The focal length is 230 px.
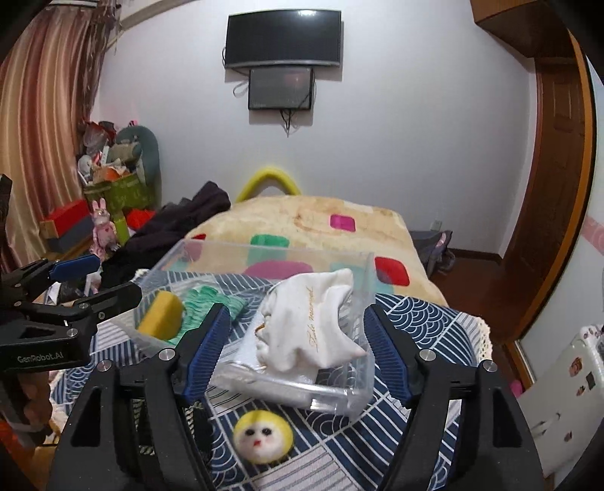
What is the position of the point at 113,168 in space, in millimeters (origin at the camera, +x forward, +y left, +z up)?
(1136, 1212, 552)

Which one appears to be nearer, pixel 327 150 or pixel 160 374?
pixel 160 374

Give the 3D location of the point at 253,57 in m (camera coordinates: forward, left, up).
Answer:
(1.053, 0.262, 1.196)

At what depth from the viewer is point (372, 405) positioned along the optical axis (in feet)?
0.59

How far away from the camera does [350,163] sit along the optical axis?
1434 mm

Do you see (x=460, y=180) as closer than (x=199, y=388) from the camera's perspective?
No

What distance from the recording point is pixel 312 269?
274 mm

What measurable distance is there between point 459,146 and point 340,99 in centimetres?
90.7

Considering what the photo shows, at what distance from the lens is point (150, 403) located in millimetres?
49

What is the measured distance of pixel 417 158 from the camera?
1.35 m

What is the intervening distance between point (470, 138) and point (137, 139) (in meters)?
2.44

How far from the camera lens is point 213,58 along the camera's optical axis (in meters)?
1.10

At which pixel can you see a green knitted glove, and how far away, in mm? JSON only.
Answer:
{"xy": [206, 298], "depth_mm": 279}

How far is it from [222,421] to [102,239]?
3.586 ft

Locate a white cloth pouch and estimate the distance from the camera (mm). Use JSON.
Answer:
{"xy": [313, 325], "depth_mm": 194}

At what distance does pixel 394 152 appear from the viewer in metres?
1.35

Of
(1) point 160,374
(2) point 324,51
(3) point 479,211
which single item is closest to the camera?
(1) point 160,374

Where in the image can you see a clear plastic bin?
(350, 400)

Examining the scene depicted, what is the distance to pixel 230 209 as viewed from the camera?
2.756ft

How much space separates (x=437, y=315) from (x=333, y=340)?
0.17 meters
